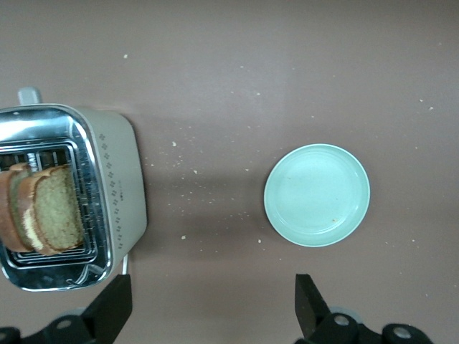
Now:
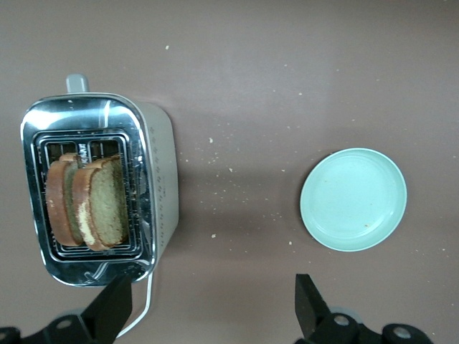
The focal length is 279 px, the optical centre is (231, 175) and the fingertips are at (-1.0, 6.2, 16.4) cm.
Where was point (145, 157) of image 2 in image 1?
[93, 163]
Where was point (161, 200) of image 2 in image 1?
[116, 204]
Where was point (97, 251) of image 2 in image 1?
[53, 256]
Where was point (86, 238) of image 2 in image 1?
[34, 243]
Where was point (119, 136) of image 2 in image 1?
[66, 144]
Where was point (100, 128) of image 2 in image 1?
[47, 138]
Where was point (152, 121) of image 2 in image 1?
[105, 128]
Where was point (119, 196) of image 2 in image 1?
[73, 202]
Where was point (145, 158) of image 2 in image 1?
[92, 164]
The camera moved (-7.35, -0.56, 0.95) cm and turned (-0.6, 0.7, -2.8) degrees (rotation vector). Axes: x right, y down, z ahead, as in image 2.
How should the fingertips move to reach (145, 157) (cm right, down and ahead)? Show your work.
Match in image 1: (93, 163)
Lens distortion: small
With the camera's turn undone = (93, 163) rotated by (0.6, -0.7, 2.8) degrees = (89, 153)
Parallax in x = 89 - 145 = -56 px
Pixels from centre = 89 - 231 = -142 px
Depth = (focal length * move right - pixels from centre * move ahead) / parallax = (279 * (-7.35) - (-142) * 0.95) / (-56) = (-2050.65 - (-134.9)) / (-56) = -1915.75 / (-56) = 34.2 cm
Right of the camera = (x - centre x) * depth / focal length = (145 - 231) * 34.2 / 279 = -10.5 cm
Down from the camera = (y - centre y) * depth / focal length = (157 - 175) * 34.2 / 279 = -2.2 cm
From the fingertips = (right, down, depth) - fingertips = (-10.5, -2.2, 34.2) - (-1.0, 6.2, 16.4) = (-9.5, -8.4, 17.8) cm
Between the fingers? no
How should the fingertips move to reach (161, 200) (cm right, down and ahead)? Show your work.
Match in image 1: (116, 204)
Lens distortion: small
With the camera's turn undone = (116, 204) rotated by (0.6, -0.7, 2.8) degrees = (111, 195)
Parallax in x = 111 - 161 = -50 px
Pixels from centre = 111 - 231 = -120 px
Depth = (focal length * move right - pixels from centre * move ahead) / parallax = (279 * (-7.35) - (-120) * 0.95) / (-50) = (-2050.65 - (-114)) / (-50) = -1936.65 / (-50) = 38.7 cm
Right of the camera ~ -9.9 cm
Down from the camera ~ 3.5 cm
From the fingertips = (right, down, depth) - fingertips = (-9.9, 3.5, 38.7) - (-1.0, 6.2, 16.4) = (-8.9, -2.7, 22.3) cm
Between the fingers? no
